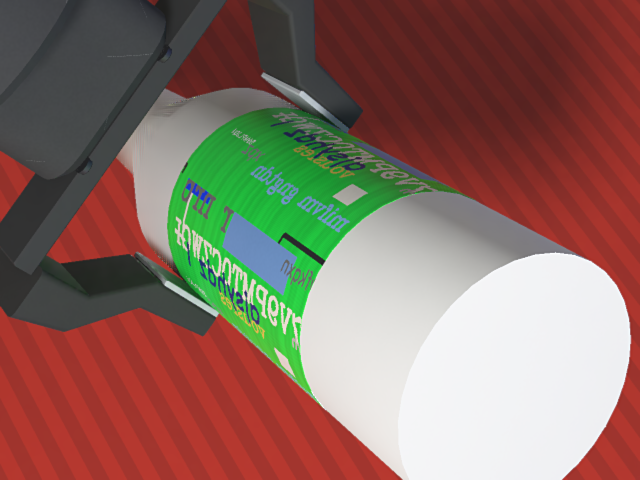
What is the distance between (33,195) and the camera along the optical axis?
0.311 meters

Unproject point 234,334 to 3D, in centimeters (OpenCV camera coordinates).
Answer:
(-3.3, 3.7, 47.2)

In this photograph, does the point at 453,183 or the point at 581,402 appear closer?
the point at 581,402

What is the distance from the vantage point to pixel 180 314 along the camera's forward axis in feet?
1.076

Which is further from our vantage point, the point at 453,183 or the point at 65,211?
the point at 453,183

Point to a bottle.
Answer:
(383, 288)

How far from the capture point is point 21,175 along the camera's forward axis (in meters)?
0.501

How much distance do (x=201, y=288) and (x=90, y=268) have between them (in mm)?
32

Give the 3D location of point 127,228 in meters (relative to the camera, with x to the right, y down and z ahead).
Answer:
(-0.078, -0.005, 0.491)

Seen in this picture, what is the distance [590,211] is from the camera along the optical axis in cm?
49.3

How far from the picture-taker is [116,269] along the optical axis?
0.328 metres

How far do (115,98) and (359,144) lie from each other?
6.2 centimetres

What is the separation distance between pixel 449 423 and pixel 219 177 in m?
0.099

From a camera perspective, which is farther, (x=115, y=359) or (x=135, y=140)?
(x=115, y=359)

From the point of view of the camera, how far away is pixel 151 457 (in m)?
0.453

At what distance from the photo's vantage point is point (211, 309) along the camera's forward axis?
0.332m

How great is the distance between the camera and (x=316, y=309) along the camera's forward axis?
10.35 inches

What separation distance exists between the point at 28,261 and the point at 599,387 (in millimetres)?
141
